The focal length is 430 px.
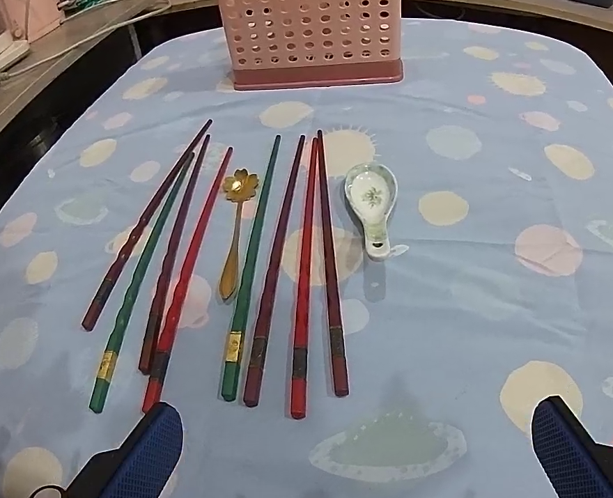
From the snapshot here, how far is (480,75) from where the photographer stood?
16.89 inches

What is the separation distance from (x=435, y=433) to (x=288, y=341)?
0.313 feet

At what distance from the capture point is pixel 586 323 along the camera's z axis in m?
0.216

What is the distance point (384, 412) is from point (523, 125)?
297mm

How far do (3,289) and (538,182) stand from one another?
0.449 meters

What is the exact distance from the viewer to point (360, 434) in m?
0.197

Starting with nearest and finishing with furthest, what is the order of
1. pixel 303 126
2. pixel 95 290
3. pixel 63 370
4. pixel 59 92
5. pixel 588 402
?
pixel 588 402 < pixel 63 370 < pixel 95 290 < pixel 303 126 < pixel 59 92

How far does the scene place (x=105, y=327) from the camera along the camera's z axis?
26.3 centimetres

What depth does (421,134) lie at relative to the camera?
0.354m

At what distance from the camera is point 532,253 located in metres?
0.255

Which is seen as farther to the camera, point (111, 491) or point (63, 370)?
point (63, 370)

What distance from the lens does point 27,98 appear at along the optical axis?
45.1cm

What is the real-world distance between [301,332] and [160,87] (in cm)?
41.0

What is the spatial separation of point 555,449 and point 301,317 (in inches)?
6.86

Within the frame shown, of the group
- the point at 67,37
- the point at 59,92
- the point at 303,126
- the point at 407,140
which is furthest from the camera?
the point at 59,92

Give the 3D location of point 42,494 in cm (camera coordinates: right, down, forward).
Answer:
(-5.6, 4.7, 6.5)

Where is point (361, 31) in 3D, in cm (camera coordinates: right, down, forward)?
(4.9, -21.8, 39.2)

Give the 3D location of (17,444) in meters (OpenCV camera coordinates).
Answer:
(-0.192, 0.118, 0.212)

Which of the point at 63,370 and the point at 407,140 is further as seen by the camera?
the point at 407,140

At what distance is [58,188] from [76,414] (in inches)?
10.06

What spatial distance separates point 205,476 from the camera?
0.630 ft

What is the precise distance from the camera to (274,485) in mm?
185

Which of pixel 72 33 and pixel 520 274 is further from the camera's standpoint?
pixel 72 33
